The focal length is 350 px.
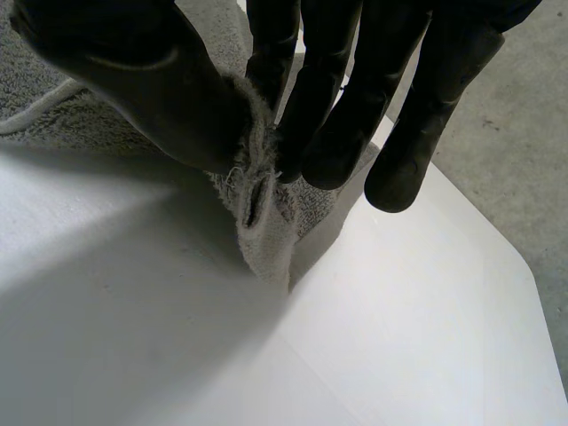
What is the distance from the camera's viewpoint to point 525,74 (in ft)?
1.725

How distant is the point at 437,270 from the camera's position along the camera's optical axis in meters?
0.347

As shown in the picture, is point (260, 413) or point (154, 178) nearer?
point (260, 413)

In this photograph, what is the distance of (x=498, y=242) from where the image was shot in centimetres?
56.3

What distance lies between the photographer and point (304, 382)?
0.572 ft

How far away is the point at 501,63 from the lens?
535 millimetres

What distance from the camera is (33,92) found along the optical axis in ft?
0.541

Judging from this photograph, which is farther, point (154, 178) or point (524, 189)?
point (524, 189)

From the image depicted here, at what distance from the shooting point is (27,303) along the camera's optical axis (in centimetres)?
12.5

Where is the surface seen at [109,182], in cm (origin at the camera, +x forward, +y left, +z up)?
(17.8, 8.7, 1.4)

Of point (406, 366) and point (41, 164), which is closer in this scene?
point (41, 164)

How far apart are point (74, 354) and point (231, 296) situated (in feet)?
0.243

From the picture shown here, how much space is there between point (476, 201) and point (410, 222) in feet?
1.046

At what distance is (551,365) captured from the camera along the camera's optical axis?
0.393 m

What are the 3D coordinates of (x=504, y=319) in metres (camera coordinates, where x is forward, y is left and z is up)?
(0.382, -0.247, -0.120)

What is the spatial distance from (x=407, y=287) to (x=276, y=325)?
0.150 metres

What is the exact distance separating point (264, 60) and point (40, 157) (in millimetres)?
115

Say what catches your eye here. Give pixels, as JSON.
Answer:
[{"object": "towel", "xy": [261, 222]}]
